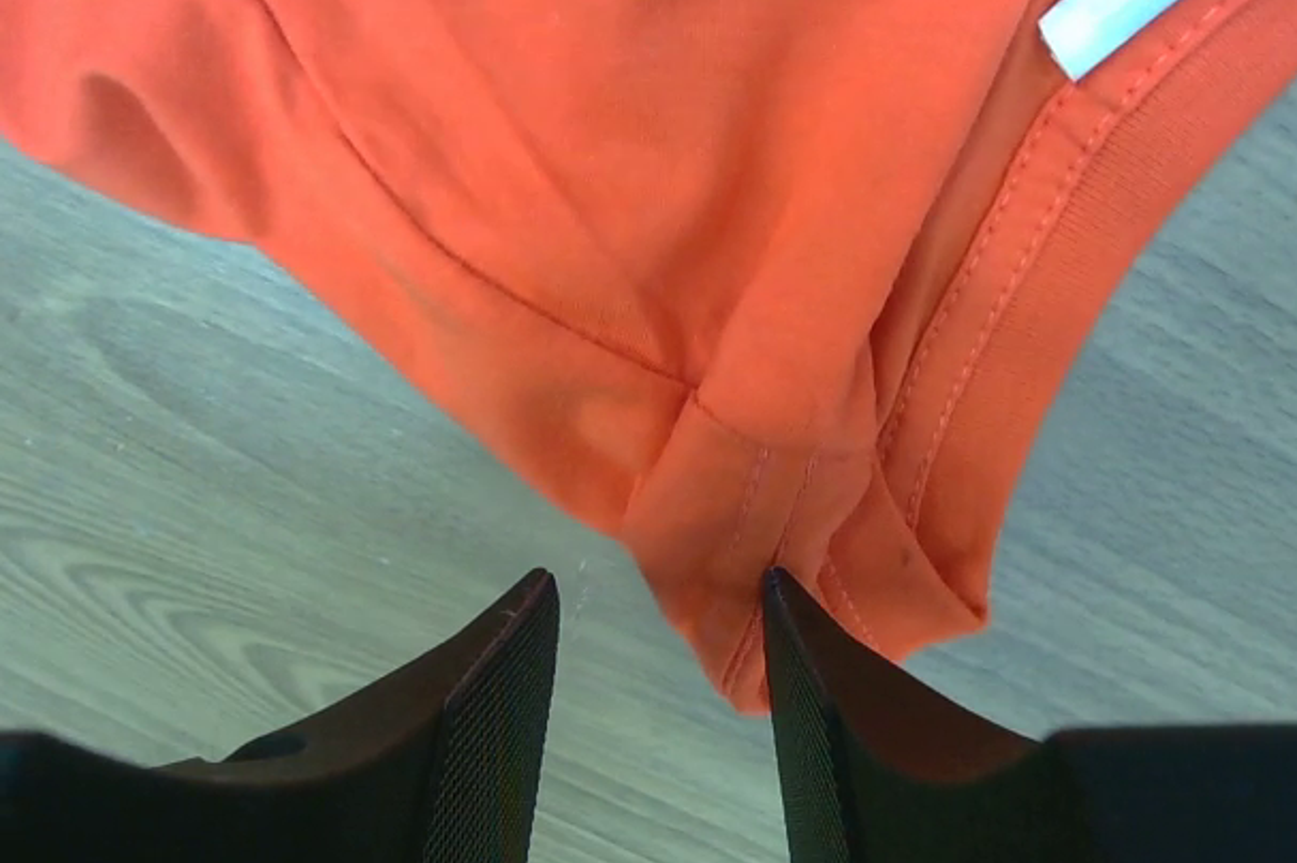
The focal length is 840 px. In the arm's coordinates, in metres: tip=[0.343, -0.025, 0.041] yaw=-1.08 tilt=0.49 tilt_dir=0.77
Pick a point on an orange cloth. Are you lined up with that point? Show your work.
Orange cloth: pixel (753, 246)
Spot straight below the gripper: (661, 571)
Error right in the picture ≈ 0.016 m
Error up in the picture ≈ 0.057 m
Picture right, in the arm's axes = (cos(yaw), sin(yaw)) = (cos(-1.08), sin(-1.08)) = (0.471, -0.882)
Picture up, in the arm's axes = (-sin(yaw), cos(yaw)) = (0.882, 0.471)
Move = error right · picture right + error up · picture up = 0.016 · (0.471, -0.882) + 0.057 · (0.882, 0.471) = (0.058, 0.013) m
New position = tip + move = (0.343, -0.025) + (0.058, 0.013) = (0.401, -0.012) m
Distance to move = √(0.058² + 0.013²) = 0.059 m
Lined up (within 0.02 m)? 0.059 ≥ 0.02, so no
